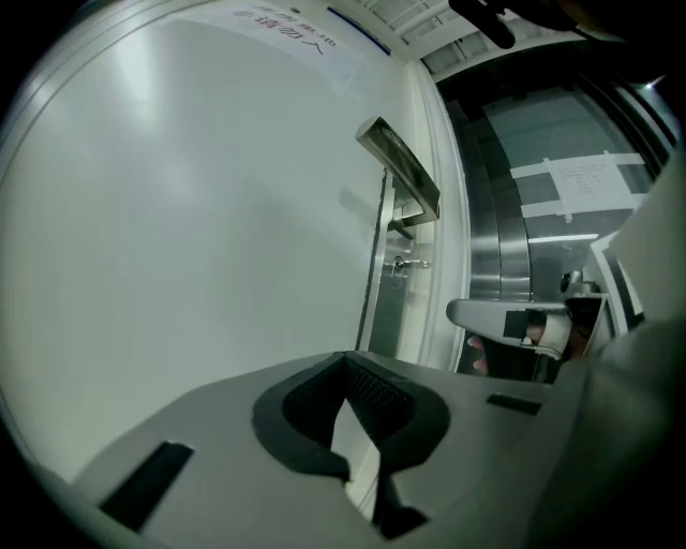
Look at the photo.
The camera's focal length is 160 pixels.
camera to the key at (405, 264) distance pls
19.7cm
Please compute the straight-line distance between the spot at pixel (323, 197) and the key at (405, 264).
12.7cm
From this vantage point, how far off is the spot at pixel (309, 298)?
13.2cm
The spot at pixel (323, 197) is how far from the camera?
14.1cm
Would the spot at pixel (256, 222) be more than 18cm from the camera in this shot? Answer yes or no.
No
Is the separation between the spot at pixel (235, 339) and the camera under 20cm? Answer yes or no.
Yes
